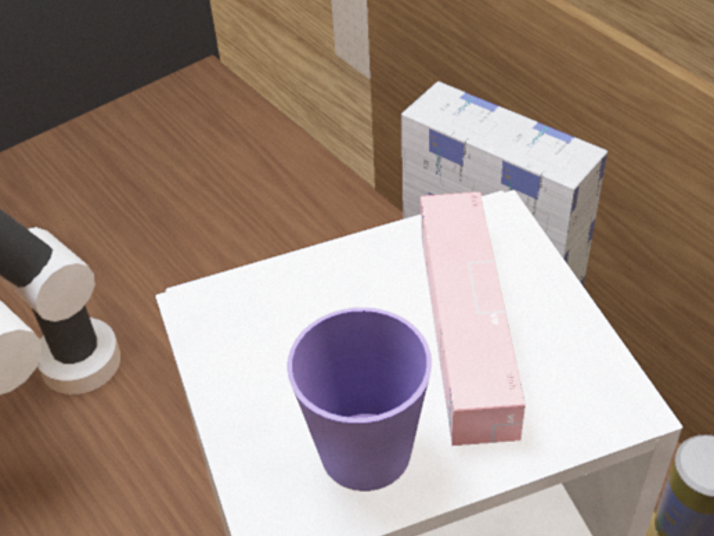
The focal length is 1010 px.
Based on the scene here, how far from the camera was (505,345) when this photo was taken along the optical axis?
635mm

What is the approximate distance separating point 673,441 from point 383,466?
0.194 m

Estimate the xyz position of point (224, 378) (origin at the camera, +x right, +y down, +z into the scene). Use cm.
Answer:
(-8.9, 7.4, 67.7)

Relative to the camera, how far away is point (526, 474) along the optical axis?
0.616 meters

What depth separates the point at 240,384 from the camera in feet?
2.209

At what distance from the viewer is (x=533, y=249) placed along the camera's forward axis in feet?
2.443

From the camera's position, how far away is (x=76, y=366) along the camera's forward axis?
3.783ft

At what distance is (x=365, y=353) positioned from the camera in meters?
0.614

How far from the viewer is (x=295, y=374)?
57.3cm

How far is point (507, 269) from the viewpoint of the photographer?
2.406 ft

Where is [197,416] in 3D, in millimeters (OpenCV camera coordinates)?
(-104, 96, 656)

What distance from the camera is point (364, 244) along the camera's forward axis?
757 millimetres

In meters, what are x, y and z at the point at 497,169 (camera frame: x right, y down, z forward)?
(0.134, -0.094, 0.969)
